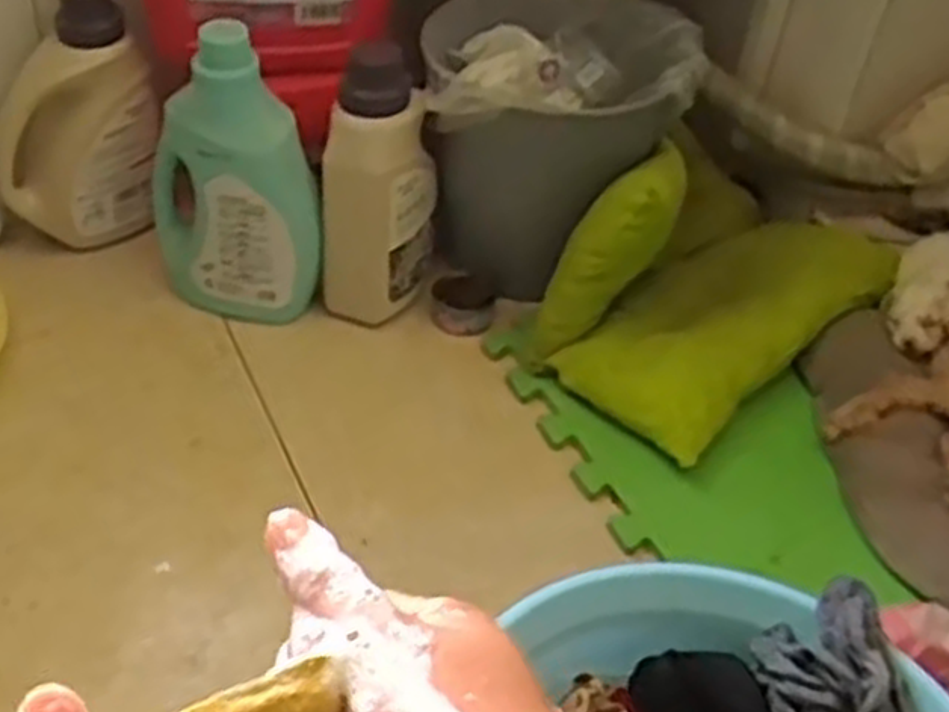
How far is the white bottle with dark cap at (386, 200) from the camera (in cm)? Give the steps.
Endpoints: (379, 40), (379, 324)
Physical span ~ 28.0 cm
Apparent span = 324 - 40 = 284 px
Focal length ~ 1110 px
Depth = focal length * physical span / apparent span = 1110 * 28.0 / 284 = 109.4 cm
